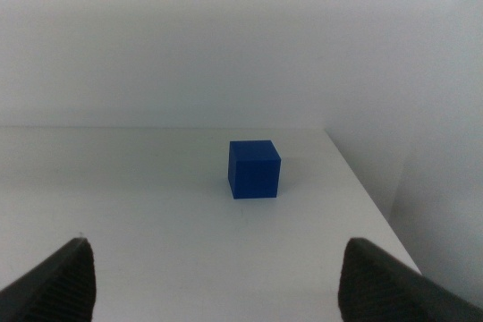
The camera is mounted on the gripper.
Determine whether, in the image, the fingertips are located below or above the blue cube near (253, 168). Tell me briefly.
In the image, the fingertips are below the blue cube near (253, 168).
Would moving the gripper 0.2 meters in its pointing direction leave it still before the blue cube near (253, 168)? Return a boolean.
true
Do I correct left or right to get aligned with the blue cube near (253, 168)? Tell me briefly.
To bring the tool in line with the blue cube near (253, 168), nudge it right.
